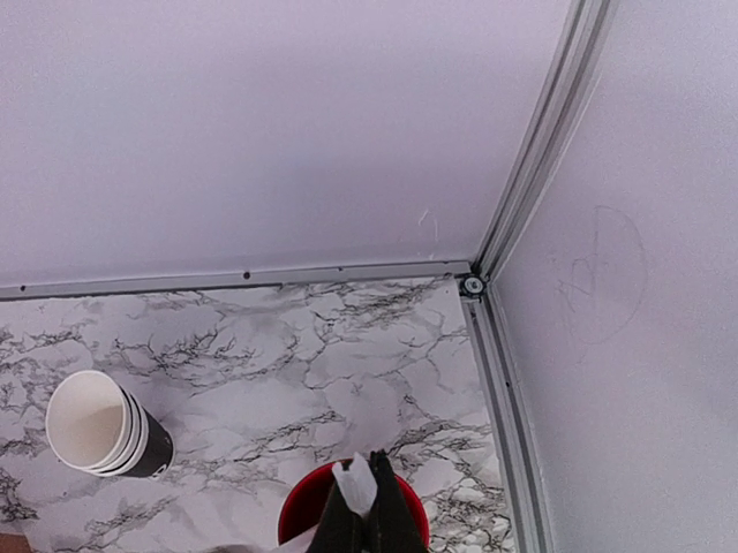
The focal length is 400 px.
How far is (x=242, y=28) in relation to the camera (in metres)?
0.279

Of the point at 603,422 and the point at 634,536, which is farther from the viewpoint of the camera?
the point at 603,422

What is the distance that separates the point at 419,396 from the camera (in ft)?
1.448

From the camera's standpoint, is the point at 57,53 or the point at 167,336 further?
the point at 167,336

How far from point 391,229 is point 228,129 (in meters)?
0.241

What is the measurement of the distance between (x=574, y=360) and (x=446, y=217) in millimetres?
237

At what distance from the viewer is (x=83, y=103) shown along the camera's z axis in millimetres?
301

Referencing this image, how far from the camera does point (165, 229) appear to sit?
0.460 m

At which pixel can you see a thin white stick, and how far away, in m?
[359,485], 0.078 m

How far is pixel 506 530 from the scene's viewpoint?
0.349 meters

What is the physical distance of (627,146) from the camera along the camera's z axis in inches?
10.90

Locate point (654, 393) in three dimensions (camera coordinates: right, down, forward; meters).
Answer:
(0.243, 0.099, 0.255)

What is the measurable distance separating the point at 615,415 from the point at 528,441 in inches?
6.94

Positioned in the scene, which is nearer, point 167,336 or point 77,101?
point 77,101

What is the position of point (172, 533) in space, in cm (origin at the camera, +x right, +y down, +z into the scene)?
(-20.0, 27.9, 32.9)

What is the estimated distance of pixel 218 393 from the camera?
0.431m

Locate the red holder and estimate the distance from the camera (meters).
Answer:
(298, 522), 0.247 meters

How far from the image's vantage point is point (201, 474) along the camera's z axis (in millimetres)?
373

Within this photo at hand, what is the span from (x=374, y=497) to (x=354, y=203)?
0.410m
